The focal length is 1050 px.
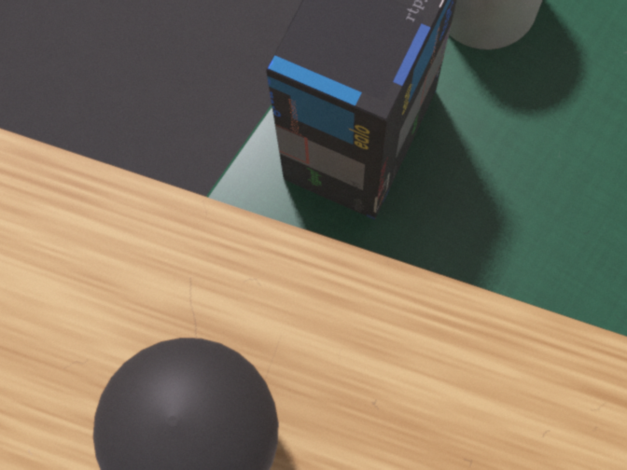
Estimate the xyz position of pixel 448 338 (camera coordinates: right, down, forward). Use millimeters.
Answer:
(35, 27, 270)

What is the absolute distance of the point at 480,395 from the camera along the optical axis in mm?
266

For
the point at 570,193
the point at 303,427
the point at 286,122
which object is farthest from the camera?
the point at 570,193

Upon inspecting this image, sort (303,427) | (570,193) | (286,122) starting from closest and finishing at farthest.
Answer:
1. (303,427)
2. (286,122)
3. (570,193)

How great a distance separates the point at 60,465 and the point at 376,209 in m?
0.381

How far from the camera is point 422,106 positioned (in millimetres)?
622

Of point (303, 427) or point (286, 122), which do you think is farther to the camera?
point (286, 122)

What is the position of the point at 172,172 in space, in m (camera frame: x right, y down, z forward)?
(-0.200, -0.089, 1.489)

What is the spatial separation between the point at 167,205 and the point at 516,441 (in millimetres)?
110

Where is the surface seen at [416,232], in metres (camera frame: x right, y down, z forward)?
(0.063, -0.001, 0.642)

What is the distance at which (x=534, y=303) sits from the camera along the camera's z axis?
0.629 metres

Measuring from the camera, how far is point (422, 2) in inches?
19.75

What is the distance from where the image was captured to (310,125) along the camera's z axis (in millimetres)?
539

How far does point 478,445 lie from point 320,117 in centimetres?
28.4

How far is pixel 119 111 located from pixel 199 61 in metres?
0.137

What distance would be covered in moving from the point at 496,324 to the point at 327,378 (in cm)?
4.6

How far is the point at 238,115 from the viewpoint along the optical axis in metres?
1.510

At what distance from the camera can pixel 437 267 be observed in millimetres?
636

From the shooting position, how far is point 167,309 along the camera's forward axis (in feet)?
0.898

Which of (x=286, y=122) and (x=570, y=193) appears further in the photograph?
(x=570, y=193)

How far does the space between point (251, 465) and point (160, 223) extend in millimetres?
78

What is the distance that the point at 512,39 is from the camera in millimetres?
668
